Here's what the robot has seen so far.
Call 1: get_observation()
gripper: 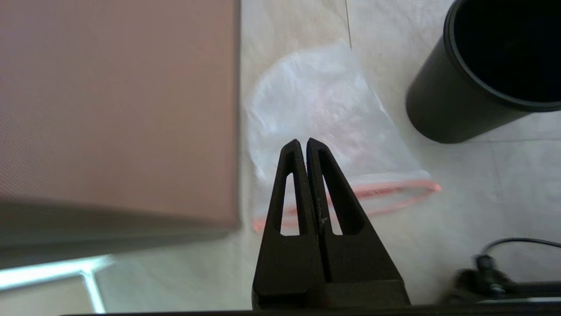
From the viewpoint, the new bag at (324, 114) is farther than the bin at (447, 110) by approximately seven inches.
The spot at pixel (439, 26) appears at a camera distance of twenty-nine inches.
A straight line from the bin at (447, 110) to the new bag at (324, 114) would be eleven inches long.
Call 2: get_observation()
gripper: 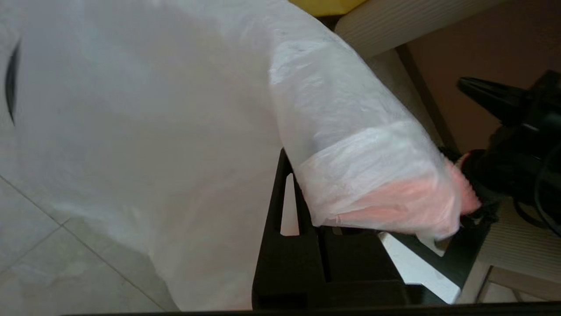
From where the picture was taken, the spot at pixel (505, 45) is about thirty-four inches away.
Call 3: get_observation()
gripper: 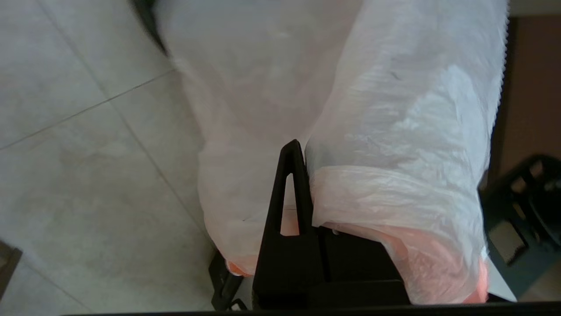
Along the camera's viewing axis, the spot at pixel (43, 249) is twenty-three inches out.
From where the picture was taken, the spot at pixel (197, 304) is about thirty-one inches away.
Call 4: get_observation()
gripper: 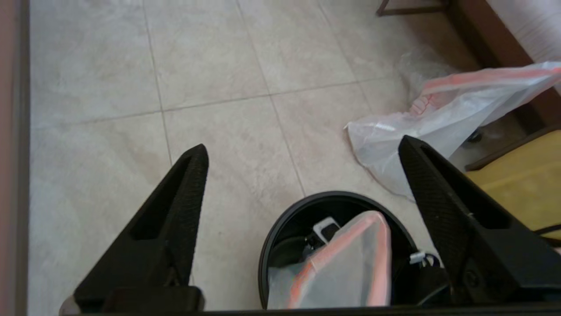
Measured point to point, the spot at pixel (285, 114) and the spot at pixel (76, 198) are twenty-three inches apart.
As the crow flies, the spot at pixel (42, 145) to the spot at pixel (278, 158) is twenty-three inches.
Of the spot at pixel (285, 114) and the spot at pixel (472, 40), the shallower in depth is the spot at pixel (285, 114).
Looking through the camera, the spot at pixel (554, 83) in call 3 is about thirty-six inches away.
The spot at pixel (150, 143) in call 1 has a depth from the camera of twelve inches.
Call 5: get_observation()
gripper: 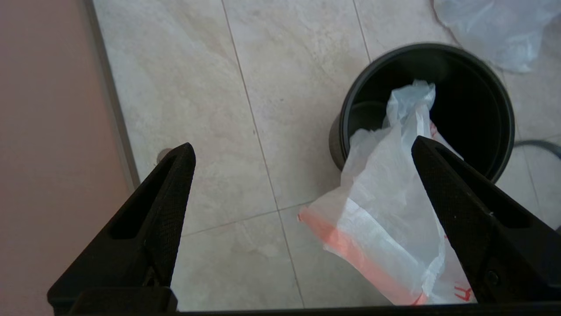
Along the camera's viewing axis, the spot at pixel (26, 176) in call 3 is twenty inches out.
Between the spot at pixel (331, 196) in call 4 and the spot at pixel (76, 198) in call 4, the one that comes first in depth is the spot at pixel (331, 196) in call 4.
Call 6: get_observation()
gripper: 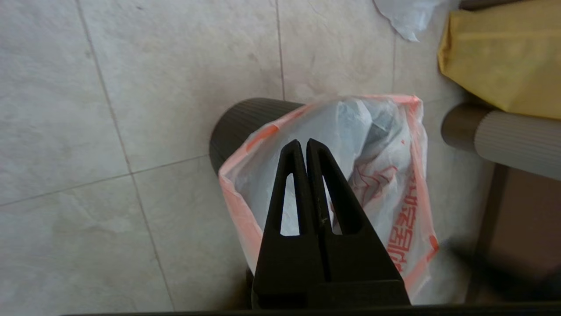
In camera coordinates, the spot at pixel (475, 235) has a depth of forty-seven inches.
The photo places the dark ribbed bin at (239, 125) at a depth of eighteen inches.
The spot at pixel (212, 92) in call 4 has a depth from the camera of thirty-three inches.
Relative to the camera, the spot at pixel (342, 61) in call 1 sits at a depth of twenty-nine inches.
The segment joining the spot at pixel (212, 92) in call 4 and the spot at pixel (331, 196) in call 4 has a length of twenty-one inches.
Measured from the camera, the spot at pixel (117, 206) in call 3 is twenty-four inches away.
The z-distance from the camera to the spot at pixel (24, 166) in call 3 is twenty inches.
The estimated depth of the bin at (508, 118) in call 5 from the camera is fifteen inches.
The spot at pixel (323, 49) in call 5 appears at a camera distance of twenty-seven inches.
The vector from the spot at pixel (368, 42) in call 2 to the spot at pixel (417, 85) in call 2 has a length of nineteen inches.
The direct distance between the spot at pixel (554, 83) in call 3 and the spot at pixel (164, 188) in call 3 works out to forty-nine inches.
